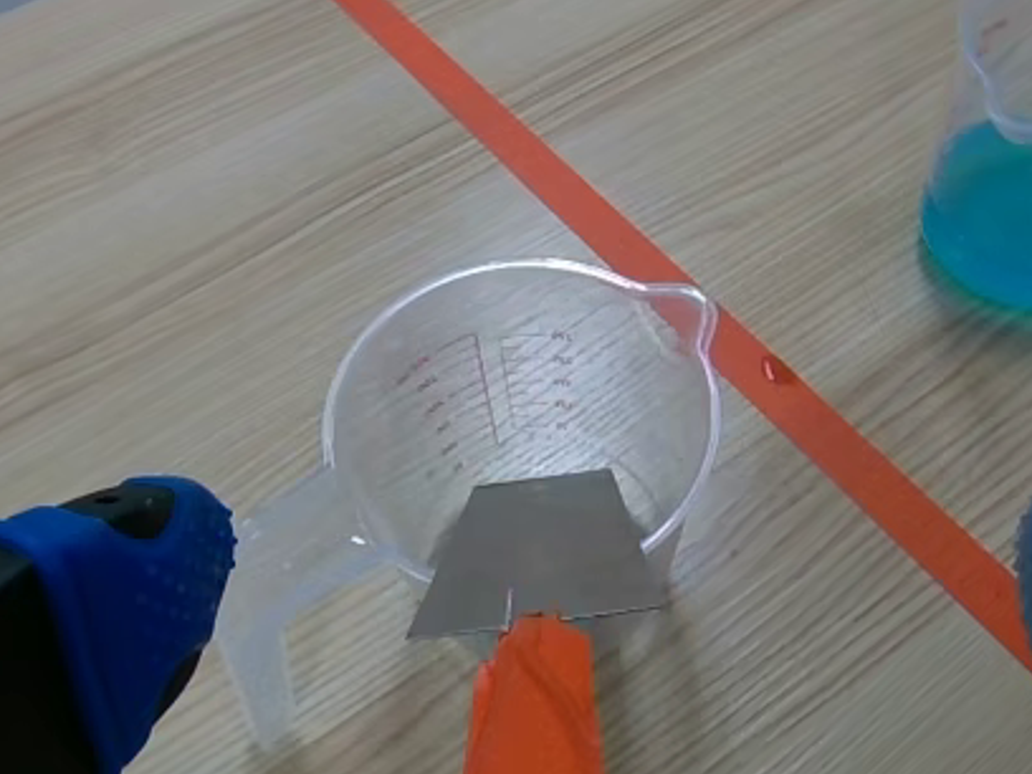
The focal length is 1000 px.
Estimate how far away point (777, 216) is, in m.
0.38
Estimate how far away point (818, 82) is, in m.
0.42
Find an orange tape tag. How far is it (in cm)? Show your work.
Pixel: (534, 760)
Edge pixels: (466, 744), (600, 744)
Span in pixels = 600 − 466 = 134 px
Real span ≈ 1.8 cm
Distance from the camera = focal length × real span ÷ span in pixels = 1000 × 1.8 ÷ 134 = 13.4 cm
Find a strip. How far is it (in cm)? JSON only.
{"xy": [934, 540], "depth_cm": 30.8}
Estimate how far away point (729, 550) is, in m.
0.31
